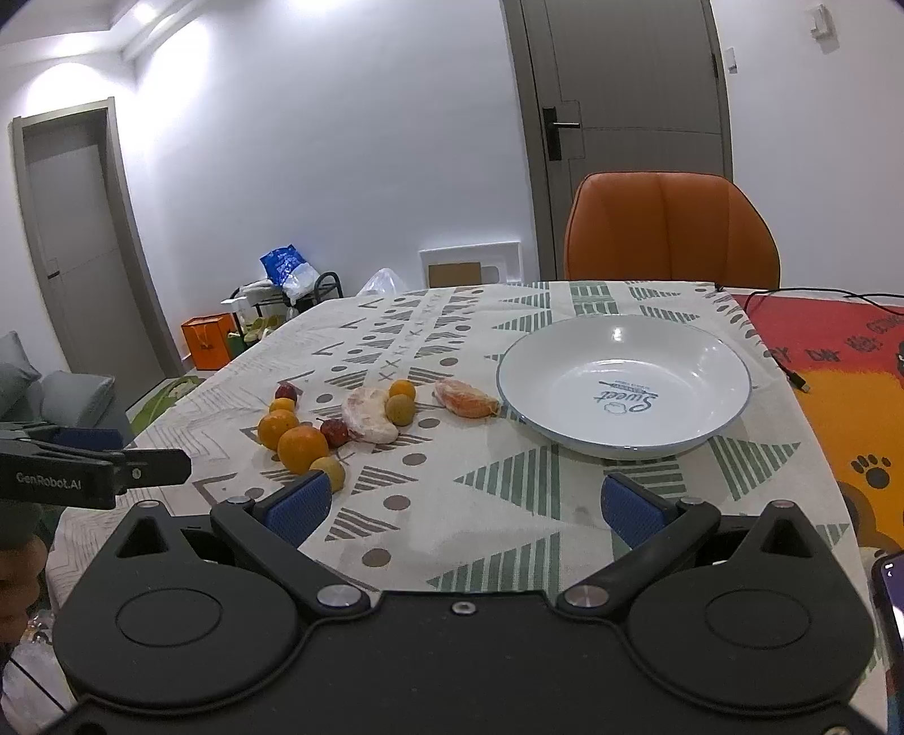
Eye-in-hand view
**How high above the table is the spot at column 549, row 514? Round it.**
0 centimeters

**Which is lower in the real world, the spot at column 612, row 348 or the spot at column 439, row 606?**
the spot at column 612, row 348

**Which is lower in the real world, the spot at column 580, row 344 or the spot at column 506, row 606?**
the spot at column 580, row 344

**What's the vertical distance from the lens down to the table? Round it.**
20 centimeters

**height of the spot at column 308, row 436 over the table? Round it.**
3 centimeters

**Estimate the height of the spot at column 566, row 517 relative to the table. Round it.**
0 centimeters

